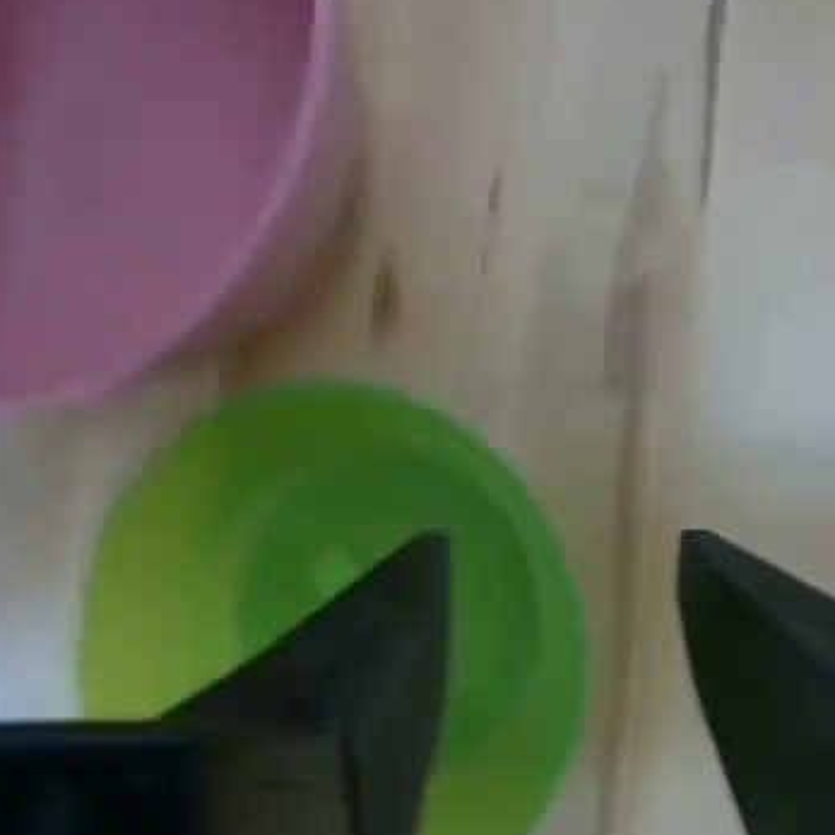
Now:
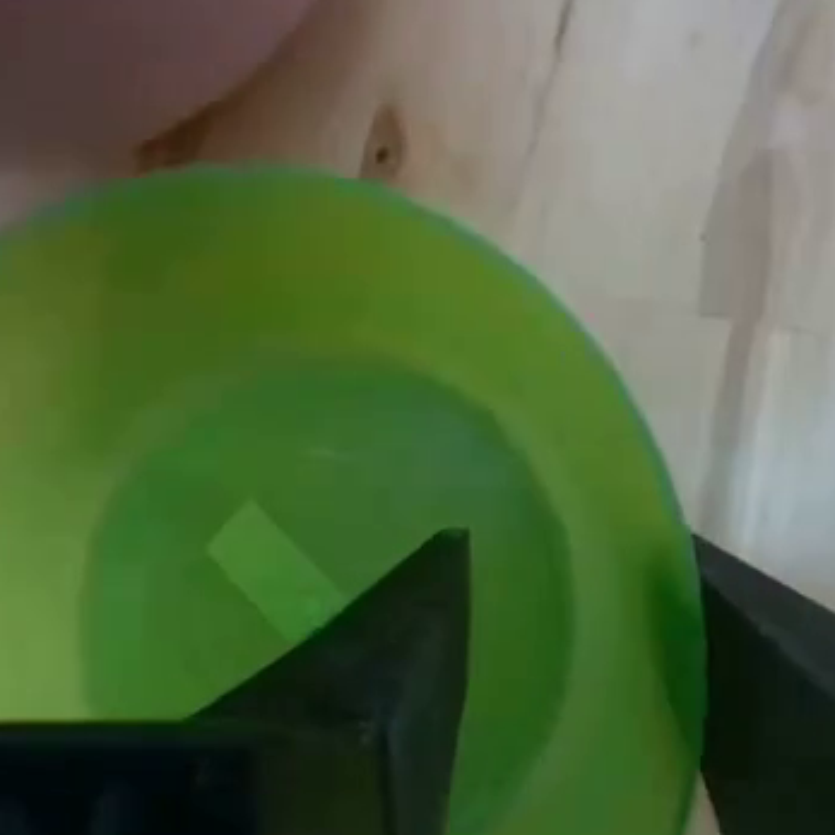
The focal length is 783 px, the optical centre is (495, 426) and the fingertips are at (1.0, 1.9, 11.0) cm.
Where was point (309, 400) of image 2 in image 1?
[361, 487]
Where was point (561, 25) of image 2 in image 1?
[492, 201]
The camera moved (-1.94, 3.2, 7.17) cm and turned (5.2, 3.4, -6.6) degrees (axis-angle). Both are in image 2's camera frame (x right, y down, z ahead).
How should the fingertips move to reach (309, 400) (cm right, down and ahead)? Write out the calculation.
Same point in image 1: (361, 487)
Lens distortion: small
With the camera's turn undone = (361, 487) rotated by (-5.2, -3.4, 6.6) degrees = (301, 541)
Disparity in y = 541 − 400 = 141 px
Pixels from centre = 541 − 426 = 115 px
Depth = (focal length × move down − pixels from centre × move ahead) / disparity = (783 × 3.2 − 115 × 7.17) / 141 = (2505.6 − 824.55) / 141 = 1681.05 / 141 = 11.9 cm
Right of the camera = (x − centre x) × depth / focal length = (309 − 495) × 11.9 / 783 = -2.8 cm
Down from the camera = (y − centre y) × depth / focal length = (400 − 426) × 11.9 / 783 = -0.4 cm
From the fingertips = (right, down, depth) − fingertips = (-2.8, -0.4, 11.9) − (1.0, 1.9, 11.0) = (-3.8, -2.3, 0.9) cm
Between the fingers? no
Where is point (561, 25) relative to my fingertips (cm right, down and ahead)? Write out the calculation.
Same point in image 1: (492, 201)
Lens distortion: small
With the camera's turn undone = (492, 201) rotated by (-5.2, -3.4, 6.6) degrees = (467, 274)
Disparity in y = 274 − 25 = 249 px
Pixels from centre = 274 − 426 = -152 px
Depth = (focal length × move down − pixels from centre × move ahead) / disparity = (783 × 3.2 − (-152) × 7.17) / 249 = (2505.6 − (-1089.84)) / 249 = 3595.44 / 249 = 14.4 cm
Right of the camera = (x − centre x) × depth / focal length = (561 − 495) × 14.4 / 783 = 1.2 cm
Down from the camera = (y − centre y) × depth / focal length = (25 − 426) × 14.4 / 783 = -7.4 cm
From the fingertips = (right, down, depth) − fingertips = (1.2, -7.4, 14.4) − (1.0, 1.9, 11.0) = (0.2, -9.3, 3.4) cm
Between the fingers? no
